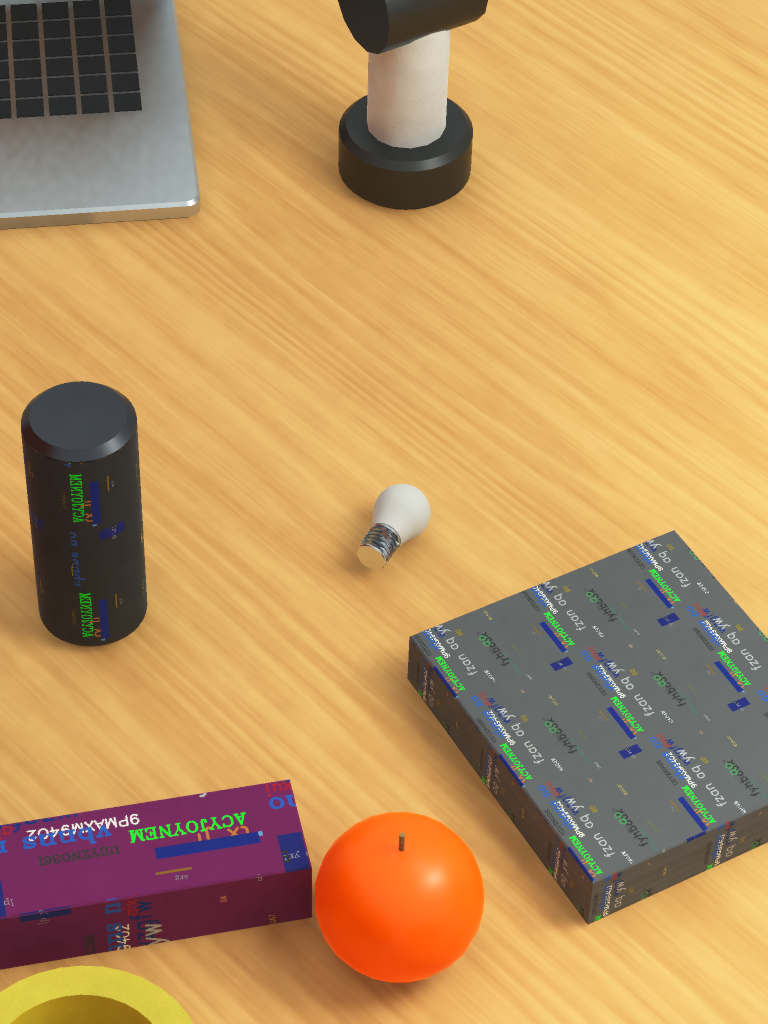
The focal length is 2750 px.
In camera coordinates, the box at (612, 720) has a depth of 4.2 ft.
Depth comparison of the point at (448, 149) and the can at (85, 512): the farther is the point at (448, 149).
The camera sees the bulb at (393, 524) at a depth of 4.5 ft.
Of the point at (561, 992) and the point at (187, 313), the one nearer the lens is the point at (561, 992).
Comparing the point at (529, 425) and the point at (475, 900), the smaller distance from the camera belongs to the point at (475, 900).
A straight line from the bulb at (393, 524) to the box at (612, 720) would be 0.5 ft long.
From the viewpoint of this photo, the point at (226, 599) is 4.5 ft away.
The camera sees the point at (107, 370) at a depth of 4.8 ft.
